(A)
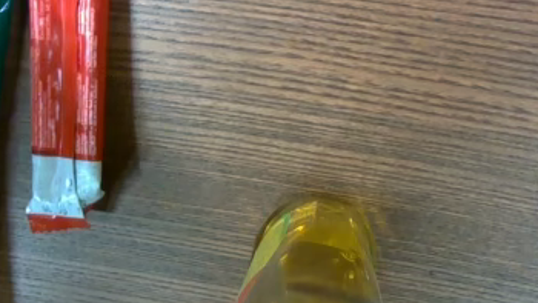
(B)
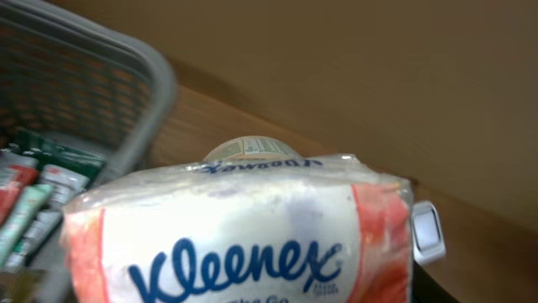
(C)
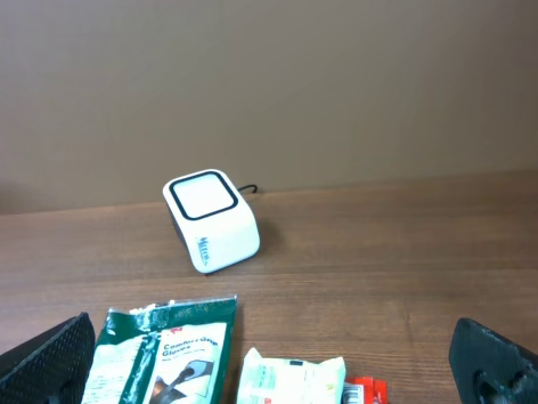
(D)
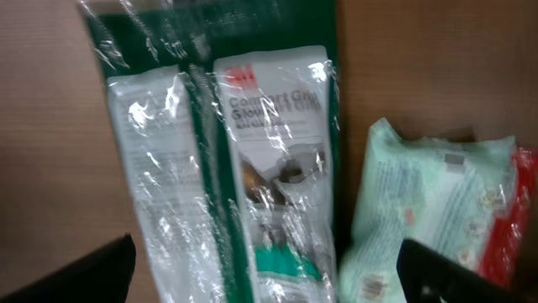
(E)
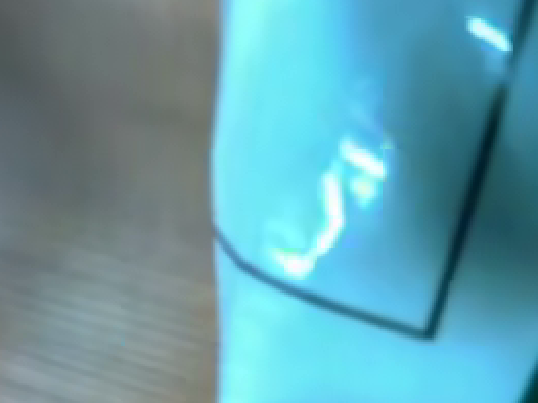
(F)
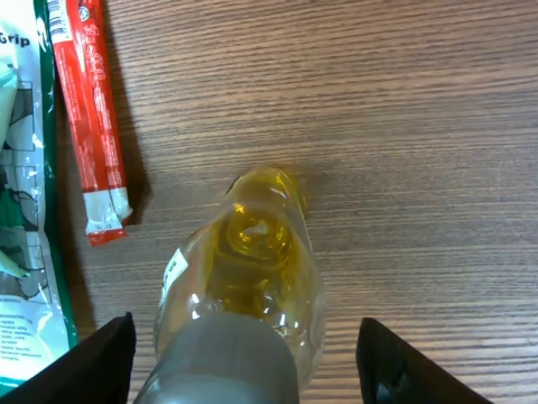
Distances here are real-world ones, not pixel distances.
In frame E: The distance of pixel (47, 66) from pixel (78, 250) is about 3.4 inches.
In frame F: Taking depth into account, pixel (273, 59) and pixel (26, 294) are 8.2 inches apart.
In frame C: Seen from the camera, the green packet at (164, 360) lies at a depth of 12.4 inches.
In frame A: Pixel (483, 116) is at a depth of 6.9 inches.
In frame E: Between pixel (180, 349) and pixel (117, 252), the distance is 2.2 inches.
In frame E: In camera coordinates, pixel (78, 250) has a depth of 12.8 inches.
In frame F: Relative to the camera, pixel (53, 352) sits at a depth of 9.0 inches.
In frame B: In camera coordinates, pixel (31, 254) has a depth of 14.7 inches.
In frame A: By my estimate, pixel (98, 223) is 8.1 inches from the camera.
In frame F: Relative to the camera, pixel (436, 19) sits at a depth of 7.5 inches.
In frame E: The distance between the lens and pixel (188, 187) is 11.6 inches.
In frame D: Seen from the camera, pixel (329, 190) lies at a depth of 6.3 inches.
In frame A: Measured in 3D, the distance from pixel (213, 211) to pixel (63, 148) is 2.3 inches.
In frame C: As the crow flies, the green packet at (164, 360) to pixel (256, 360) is 3.3 inches.
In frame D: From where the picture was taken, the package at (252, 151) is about 6.3 inches away.
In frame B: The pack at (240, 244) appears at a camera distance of 1.9 inches.
